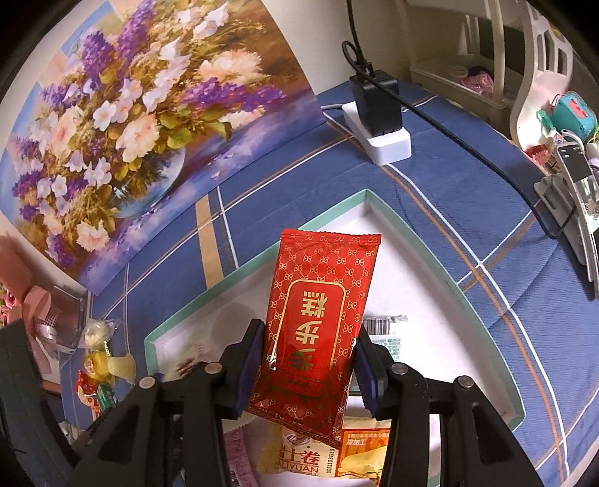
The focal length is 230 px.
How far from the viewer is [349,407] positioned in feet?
0.477

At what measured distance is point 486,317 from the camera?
13.6cm

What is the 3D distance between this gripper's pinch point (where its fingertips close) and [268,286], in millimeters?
92

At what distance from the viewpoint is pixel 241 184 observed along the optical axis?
11.83 inches

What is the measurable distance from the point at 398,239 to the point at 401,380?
138 millimetres

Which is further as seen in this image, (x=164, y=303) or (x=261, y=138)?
(x=261, y=138)

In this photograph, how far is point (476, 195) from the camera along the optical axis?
177 millimetres

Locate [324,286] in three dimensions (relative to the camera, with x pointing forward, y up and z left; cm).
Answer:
(11.0, -1.1, -1.0)

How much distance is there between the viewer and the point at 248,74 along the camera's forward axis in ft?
0.715

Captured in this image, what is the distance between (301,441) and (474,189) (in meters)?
0.269

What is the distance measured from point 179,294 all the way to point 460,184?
0.350 metres

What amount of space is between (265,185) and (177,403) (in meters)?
0.266

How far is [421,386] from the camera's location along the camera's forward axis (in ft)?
0.206

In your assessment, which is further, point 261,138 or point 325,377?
point 261,138

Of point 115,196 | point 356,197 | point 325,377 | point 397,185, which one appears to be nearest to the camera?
point 325,377

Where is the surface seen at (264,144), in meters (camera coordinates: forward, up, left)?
(0.299, 0.172, 0.057)

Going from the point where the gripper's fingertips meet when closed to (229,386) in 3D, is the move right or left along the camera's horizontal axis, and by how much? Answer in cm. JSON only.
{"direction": "left", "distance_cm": 2.7}

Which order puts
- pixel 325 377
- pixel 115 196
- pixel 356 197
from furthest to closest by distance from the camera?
pixel 115 196, pixel 356 197, pixel 325 377

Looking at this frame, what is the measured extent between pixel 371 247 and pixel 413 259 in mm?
86

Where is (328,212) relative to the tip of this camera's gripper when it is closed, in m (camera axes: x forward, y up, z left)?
(0.063, 0.080, -0.020)

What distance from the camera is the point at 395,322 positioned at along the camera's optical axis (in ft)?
0.458

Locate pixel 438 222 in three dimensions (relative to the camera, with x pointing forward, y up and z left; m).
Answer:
(0.182, 0.038, -0.124)

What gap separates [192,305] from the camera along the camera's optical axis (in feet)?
0.684

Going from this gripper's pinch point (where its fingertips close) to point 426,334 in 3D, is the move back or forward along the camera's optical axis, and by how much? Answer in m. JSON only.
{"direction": "forward", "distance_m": 0.021}

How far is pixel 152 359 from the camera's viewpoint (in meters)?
0.205

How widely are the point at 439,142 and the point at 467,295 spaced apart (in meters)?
0.189

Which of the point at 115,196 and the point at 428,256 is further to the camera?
the point at 115,196
